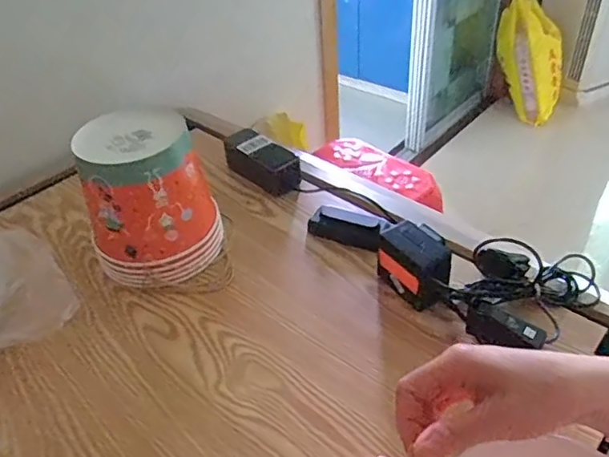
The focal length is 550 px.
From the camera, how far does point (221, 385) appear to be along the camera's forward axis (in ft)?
1.841

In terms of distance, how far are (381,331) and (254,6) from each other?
36.86 inches

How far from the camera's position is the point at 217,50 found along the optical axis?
1248 millimetres

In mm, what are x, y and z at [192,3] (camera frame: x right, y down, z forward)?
(-247, -496, 1206)

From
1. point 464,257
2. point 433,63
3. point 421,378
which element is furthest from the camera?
point 433,63

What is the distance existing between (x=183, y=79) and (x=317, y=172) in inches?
21.94

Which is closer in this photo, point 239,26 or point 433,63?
point 239,26

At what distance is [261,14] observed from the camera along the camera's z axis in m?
1.280

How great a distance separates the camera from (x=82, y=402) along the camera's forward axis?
55.0 cm

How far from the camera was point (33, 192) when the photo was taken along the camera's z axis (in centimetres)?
85.7

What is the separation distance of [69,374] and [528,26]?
2086 mm

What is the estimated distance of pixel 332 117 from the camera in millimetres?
1514

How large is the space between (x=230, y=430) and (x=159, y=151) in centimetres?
30.2

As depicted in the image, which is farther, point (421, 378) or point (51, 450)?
point (51, 450)

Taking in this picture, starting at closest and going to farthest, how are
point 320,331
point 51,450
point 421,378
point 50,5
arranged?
point 421,378, point 51,450, point 320,331, point 50,5

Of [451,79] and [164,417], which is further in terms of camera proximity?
[451,79]

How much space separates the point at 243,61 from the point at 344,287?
792 mm

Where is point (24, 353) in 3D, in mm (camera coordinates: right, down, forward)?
(-305, 136, 594)

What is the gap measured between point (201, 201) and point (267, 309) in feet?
0.513

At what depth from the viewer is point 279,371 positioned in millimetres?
571

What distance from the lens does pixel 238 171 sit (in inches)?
33.44

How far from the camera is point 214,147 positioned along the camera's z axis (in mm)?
891

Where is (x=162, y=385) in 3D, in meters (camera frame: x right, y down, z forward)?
(-0.147, 0.162, 0.565)
